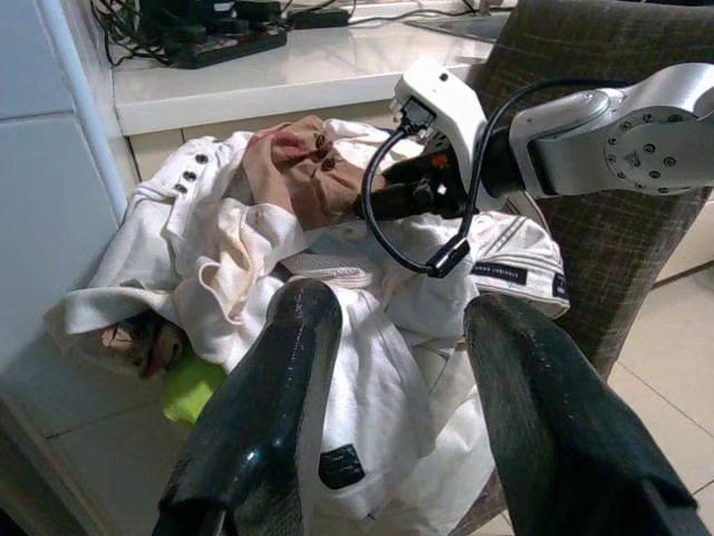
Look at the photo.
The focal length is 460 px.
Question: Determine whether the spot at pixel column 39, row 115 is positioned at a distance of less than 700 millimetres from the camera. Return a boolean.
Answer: true

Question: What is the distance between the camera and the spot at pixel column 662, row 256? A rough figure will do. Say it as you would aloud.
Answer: four hundred eighty-four millimetres

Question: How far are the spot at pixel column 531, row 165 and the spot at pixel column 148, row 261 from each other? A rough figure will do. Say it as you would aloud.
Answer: two hundred seventy-seven millimetres

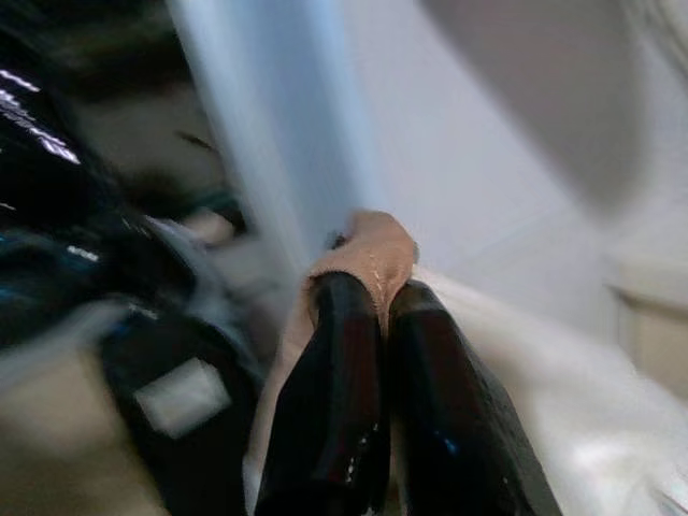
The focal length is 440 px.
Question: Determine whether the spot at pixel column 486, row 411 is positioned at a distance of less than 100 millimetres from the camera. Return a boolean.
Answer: true

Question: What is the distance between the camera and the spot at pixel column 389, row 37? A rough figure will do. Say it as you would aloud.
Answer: two hundred twenty millimetres

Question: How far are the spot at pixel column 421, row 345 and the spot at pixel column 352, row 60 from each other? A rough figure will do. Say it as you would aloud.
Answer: one hundred eighty-four millimetres

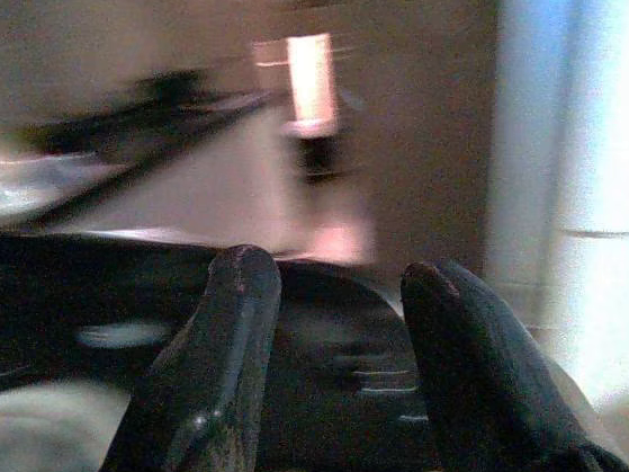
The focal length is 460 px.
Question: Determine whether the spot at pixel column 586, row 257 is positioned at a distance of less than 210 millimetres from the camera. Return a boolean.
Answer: false

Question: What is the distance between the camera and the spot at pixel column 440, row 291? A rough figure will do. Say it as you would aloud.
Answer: eighty-three millimetres

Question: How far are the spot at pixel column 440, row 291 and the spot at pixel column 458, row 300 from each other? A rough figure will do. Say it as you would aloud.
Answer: six millimetres

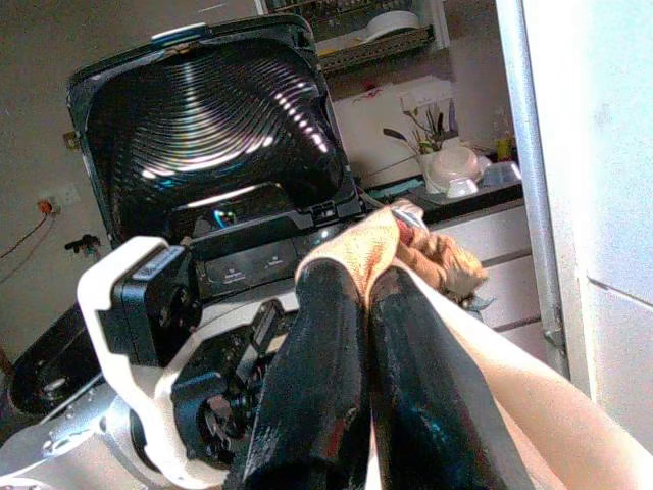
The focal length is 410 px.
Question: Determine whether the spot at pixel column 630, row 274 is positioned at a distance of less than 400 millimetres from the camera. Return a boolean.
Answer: true

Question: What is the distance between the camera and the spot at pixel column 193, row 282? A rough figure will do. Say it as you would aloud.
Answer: one hundred eighty-four millimetres

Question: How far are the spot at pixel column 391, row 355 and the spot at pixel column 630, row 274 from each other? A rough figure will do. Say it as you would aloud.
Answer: three hundred seventeen millimetres

